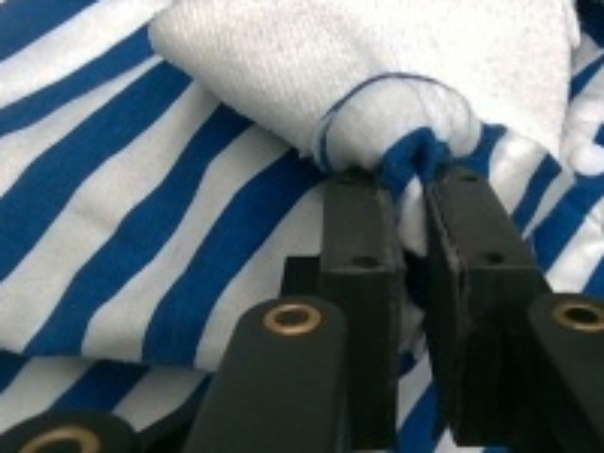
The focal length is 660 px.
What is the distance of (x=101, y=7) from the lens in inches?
6.55

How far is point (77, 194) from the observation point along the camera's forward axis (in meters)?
0.142

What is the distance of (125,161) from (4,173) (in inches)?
0.95

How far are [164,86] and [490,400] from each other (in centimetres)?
10.3

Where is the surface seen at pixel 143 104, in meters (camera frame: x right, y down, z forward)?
(-0.034, -0.026, 0.148)

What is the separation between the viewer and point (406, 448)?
129 millimetres

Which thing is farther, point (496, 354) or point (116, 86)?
point (116, 86)

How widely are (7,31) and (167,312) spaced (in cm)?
8.4

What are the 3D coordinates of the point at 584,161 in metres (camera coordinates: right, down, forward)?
(0.070, -0.016, 0.157)

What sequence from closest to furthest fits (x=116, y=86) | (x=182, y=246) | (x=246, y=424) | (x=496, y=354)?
(x=246, y=424)
(x=496, y=354)
(x=182, y=246)
(x=116, y=86)

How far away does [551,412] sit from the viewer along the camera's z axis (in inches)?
2.63

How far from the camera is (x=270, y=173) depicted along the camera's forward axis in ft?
0.458

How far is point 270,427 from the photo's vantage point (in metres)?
0.061

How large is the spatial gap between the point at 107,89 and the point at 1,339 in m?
0.059

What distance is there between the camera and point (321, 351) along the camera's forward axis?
0.071 meters

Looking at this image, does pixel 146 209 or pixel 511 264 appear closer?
pixel 511 264

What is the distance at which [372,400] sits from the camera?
8.4 centimetres

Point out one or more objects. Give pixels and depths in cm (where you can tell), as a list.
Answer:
- shirt (179, 231): 13.4 cm
- collar (391, 43)
